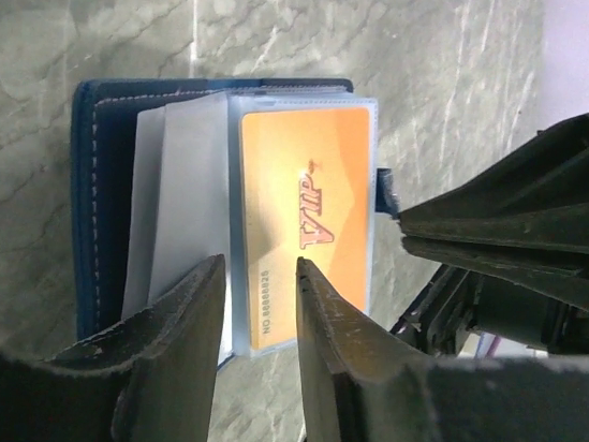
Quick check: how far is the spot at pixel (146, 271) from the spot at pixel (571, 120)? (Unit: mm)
That's roughly 161 mm.
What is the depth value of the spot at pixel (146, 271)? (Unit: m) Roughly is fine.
The camera is 0.12 m from the spot at pixel (146, 271).
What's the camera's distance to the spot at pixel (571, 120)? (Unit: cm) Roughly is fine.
It's about 18 cm away.
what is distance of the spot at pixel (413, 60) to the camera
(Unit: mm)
The spot at pixel (413, 60) sits about 265 mm away.
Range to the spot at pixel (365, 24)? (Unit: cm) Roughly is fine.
22 cm from the camera.
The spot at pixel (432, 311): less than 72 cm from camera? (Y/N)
Y
